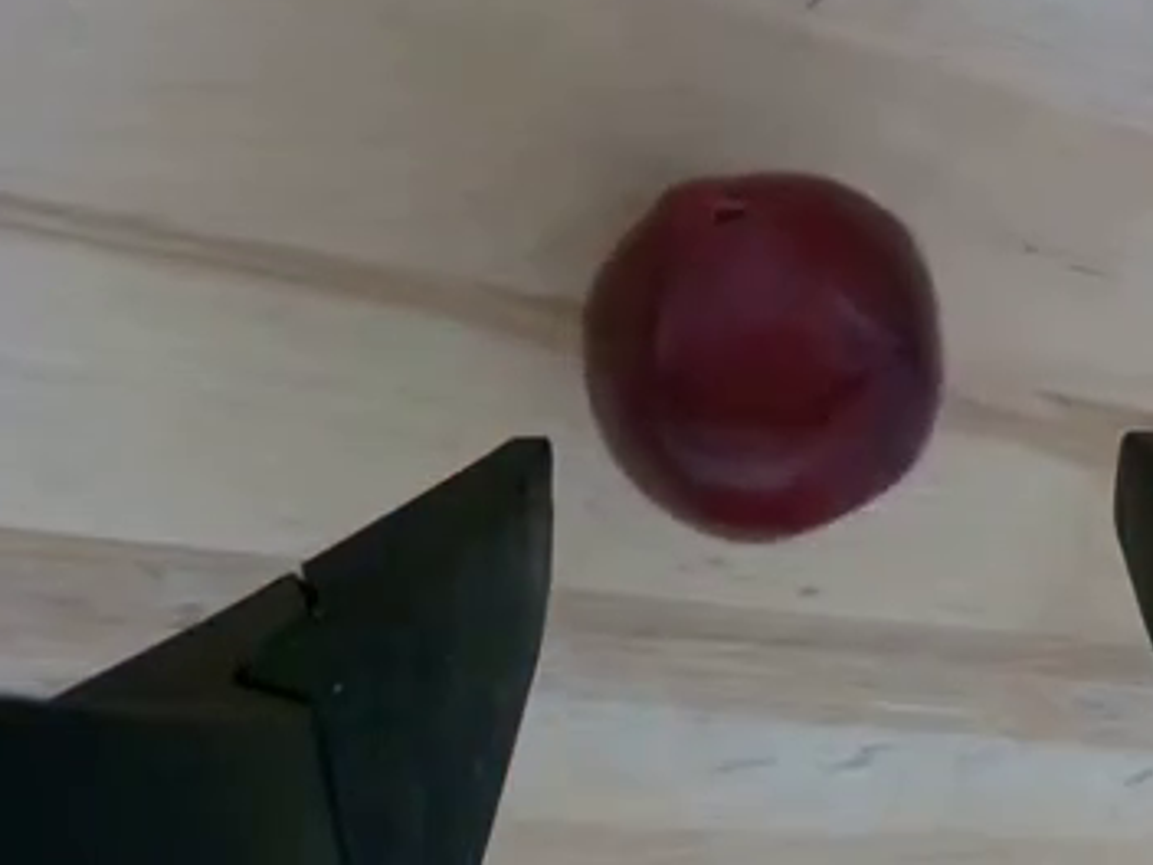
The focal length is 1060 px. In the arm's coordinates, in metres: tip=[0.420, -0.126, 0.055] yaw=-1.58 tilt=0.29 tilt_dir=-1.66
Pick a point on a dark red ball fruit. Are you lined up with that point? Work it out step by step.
Dark red ball fruit: pixel (761, 352)
Spot straight below the gripper: (777, 397)
Offset right in the picture ≈ -0.002 m
Offset up in the picture ≈ 0.005 m
Picture right, in the arm's axes = (cos(yaw), sin(yaw)) = (cos(-1.58), sin(-1.58)) = (-0.009, -1.000)
Picture up, in the arm's axes = (-sin(yaw), cos(yaw)) = (1.000, -0.009)
Move = offset right × picture right + offset up × picture up = -0.002 × (-0.009, -1.000) + 0.005 × (1.000, -0.009) = (0.005, 0.002) m
Goal = tip + move = (0.420, -0.126) + (0.005, 0.002) = (0.425, -0.124) m
Distance to move = √(0.005² + 0.002²) = 0.005 m
Lined up (within 0.02 m)? 0.005 < 0.02, so yes
